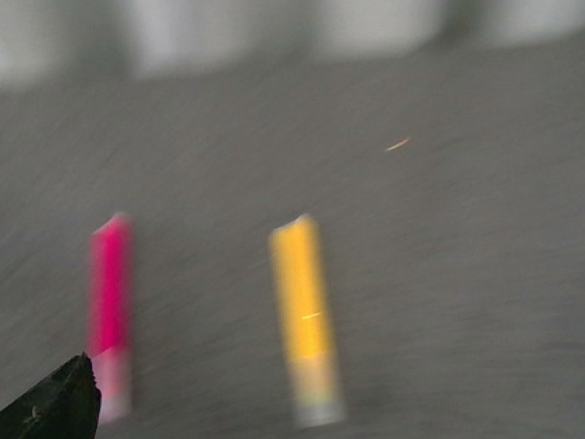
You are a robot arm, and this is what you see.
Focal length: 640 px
What colour is the surface that fills most of the photo? Answer in a few words. Dark grey
i need the depth for point (290, 102)
Give it in m. Return JSON. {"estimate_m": 0.458}
What task seems to be going on here? Answer in one word, or say "unclear" if the photo doesn't show it. Unclear
Time since the recording started: 113 seconds. How long ago did the recording start? Answer in a few words. 113 seconds
Is the gripper open or closed? Reply as JSON with the single key "gripper" and the value "open", "closed" or "unclear". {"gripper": "unclear"}
How far back from the lens is the pink pen at (112, 305)? Give it in m. Return JSON. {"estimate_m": 0.347}
